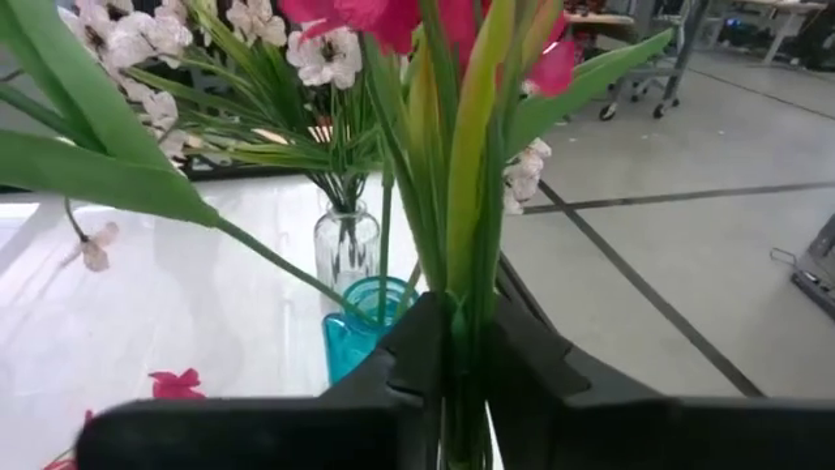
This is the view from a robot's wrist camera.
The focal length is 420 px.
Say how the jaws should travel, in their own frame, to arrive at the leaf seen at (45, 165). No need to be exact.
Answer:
Left 11 cm / up 3 cm / forward 2 cm
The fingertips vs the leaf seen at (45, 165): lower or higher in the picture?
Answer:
Lower
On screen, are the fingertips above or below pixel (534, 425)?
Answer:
Above
